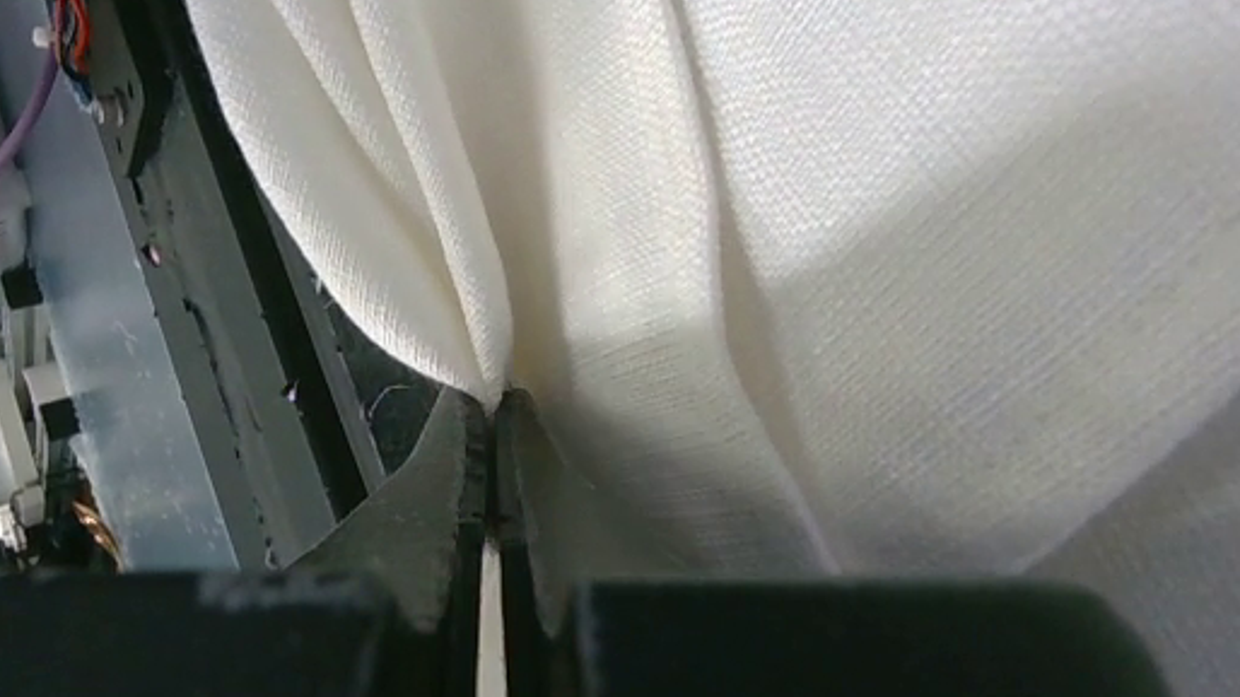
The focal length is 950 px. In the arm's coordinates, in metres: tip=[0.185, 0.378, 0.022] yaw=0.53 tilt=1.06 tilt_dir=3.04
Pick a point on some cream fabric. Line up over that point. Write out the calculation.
Cream fabric: pixel (744, 73)
Where the gripper would land: (493, 401)
Error right in the image ≈ 0.042 m
Error up in the image ≈ 0.054 m
Image right, in the arm's axes = (cos(yaw), sin(yaw)) = (cos(0.53), sin(0.53)) = (0.863, 0.506)
Image up, in the arm's axes = (-sin(yaw), cos(yaw)) = (-0.506, 0.863)
Move = error right × image right + error up × image up = 0.042 × (0.863, 0.506) + 0.054 × (-0.506, 0.863) = (0.009, 0.068) m
New position = tip + move = (0.185, 0.378) + (0.009, 0.068) = (0.194, 0.446) m
Distance to move = √(0.009² + 0.068²) = 0.069 m
Lined up already (within 0.02 m)? 0.069 ≥ 0.02, so no
